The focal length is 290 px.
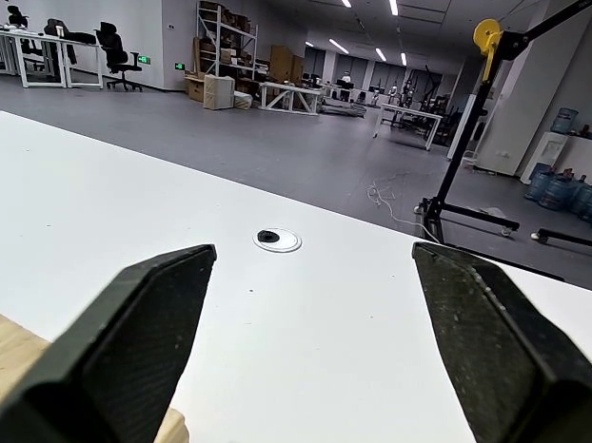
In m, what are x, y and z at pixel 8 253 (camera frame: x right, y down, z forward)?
(-0.258, 0.029, 0.266)

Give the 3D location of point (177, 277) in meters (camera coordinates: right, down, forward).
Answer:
(-0.031, 0.015, 0.077)

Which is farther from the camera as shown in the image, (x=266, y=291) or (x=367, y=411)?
(x=266, y=291)

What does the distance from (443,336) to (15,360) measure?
8.15 inches

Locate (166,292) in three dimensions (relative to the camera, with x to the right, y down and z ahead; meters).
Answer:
(-0.032, 0.018, 0.071)

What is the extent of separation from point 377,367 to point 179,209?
1.012ft

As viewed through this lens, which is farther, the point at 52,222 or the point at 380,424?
the point at 52,222

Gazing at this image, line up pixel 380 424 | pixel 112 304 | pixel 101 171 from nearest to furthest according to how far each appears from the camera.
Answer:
pixel 112 304 → pixel 380 424 → pixel 101 171

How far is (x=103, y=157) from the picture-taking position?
51.7 cm

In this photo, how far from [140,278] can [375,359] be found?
20.6 cm

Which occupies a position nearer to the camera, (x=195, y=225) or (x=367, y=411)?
(x=367, y=411)

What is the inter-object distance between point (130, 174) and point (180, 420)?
16.56 inches

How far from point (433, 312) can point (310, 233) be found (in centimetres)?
30.5

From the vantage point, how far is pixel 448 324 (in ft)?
0.24

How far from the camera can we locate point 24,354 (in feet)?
0.51

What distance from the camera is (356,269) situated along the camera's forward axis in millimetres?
327

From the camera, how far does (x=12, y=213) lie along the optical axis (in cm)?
32.2

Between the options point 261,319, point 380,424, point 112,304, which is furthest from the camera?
point 261,319

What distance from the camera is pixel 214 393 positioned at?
0.18m

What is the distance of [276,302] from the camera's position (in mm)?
260

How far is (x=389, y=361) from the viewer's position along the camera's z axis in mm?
220

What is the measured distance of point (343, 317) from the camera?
0.26 m

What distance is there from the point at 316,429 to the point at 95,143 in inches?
24.96
